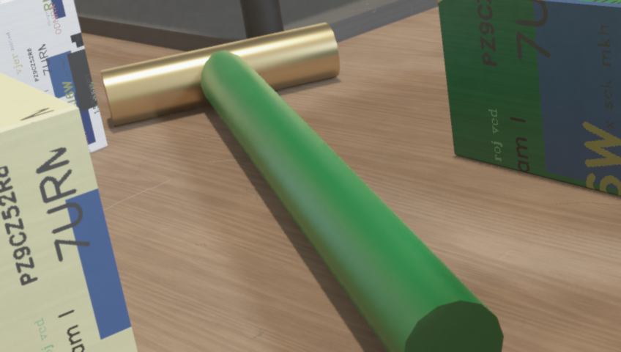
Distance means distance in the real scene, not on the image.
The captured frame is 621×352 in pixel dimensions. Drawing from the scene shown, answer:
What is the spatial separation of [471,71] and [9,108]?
0.575 feet

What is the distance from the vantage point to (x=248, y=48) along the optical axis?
494 mm

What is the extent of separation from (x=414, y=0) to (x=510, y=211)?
293 millimetres

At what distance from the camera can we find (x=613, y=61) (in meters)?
0.320

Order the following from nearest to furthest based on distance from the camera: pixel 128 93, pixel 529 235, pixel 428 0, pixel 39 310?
pixel 39 310 → pixel 529 235 → pixel 128 93 → pixel 428 0

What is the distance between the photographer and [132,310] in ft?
1.030

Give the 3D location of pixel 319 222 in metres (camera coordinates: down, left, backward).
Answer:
(0.013, -0.003, -0.304)

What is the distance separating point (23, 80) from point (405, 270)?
235 millimetres

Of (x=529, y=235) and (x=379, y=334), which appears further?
(x=529, y=235)

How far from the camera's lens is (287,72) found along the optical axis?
0.497 metres

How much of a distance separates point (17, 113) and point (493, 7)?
171 millimetres

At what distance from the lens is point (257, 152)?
1.237 feet

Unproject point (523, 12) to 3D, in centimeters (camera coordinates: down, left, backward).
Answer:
(-5.3, -6.9, -34.1)

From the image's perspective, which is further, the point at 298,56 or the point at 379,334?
the point at 298,56

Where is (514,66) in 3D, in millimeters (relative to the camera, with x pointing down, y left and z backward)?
(-37, -68, -353)

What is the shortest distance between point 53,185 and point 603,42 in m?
0.172

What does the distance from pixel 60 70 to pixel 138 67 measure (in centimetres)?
5.0

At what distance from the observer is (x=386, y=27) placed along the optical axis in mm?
594

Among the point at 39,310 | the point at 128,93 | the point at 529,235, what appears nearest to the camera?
the point at 39,310

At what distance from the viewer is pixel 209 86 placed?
0.467m

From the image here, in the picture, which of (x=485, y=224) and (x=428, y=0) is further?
(x=428, y=0)

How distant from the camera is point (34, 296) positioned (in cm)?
25.1

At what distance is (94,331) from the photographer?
0.262 m
